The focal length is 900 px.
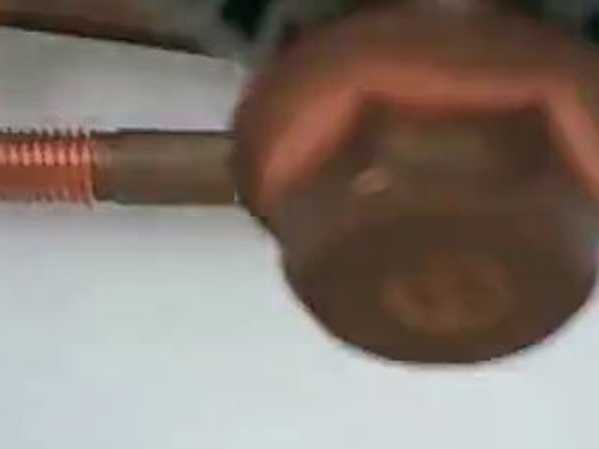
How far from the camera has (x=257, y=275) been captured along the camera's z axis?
259 millimetres

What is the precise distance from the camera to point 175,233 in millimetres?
259

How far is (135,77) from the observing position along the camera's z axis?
0.255m

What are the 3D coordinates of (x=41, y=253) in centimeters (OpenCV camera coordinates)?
(-7.6, 0.8, 25.9)

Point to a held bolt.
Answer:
(445, 191)

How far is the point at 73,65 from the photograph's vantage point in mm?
255

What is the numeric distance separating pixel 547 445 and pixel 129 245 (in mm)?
132

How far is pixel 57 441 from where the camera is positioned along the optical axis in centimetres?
26.3

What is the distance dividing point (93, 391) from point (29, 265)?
1.65 inches

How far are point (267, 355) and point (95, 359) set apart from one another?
5.1 centimetres

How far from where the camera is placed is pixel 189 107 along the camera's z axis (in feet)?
0.840

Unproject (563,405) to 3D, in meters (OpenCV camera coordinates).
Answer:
(0.074, 0.051, 0.262)

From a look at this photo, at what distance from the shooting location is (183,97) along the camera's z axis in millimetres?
256

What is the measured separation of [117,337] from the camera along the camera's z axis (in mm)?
261
